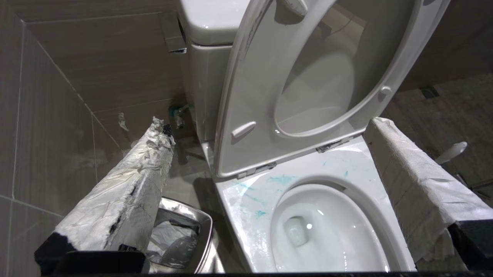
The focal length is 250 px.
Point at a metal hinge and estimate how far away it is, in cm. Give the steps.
Location: (252, 171)
Opposite edges: (237, 176), (276, 164)
Span in the image = √((276 − 237)² + (176 − 164)²) = 41 px
Real span ≈ 10.0 cm
Distance = focal length × real span / span in the image = 250 × 10.0 / 41 = 61.0 cm
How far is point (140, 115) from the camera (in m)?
0.88
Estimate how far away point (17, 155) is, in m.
0.37
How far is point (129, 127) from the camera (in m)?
0.91
